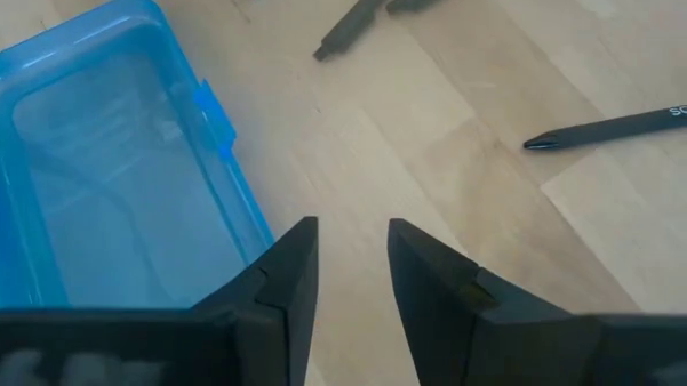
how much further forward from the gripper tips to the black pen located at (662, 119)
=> 7.9 cm.
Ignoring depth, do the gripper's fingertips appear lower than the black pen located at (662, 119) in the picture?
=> Yes.
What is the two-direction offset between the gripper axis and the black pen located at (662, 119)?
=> Right: 15.3 cm, then up: 2.2 cm.
